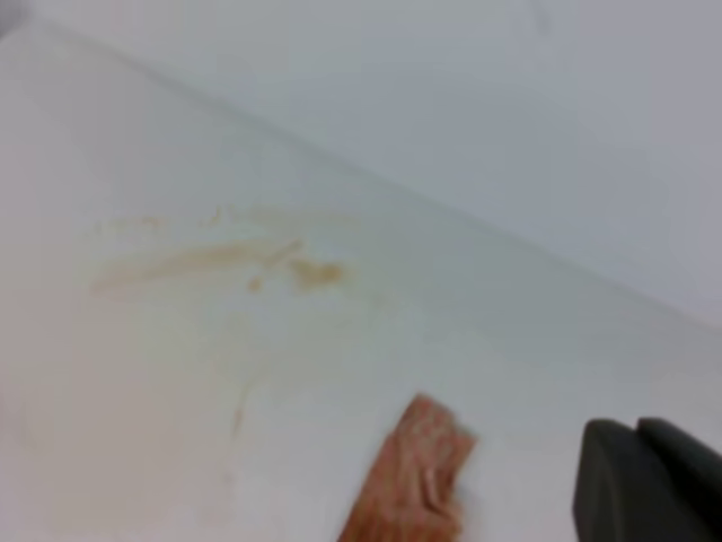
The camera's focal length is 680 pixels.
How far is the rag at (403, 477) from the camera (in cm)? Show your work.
True size ≈ 6.2 cm
Edges: (373, 464), (457, 502)
Size in pixels = √((457 - 373)² + (502 - 464)²) = 92 px
Distance from the camera = focal length × true size / size in pixels = 680 × 6.2 / 92 = 45.8 cm
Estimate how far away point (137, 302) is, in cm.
53.9
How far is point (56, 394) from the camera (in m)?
0.488
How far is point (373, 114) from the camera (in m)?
0.597
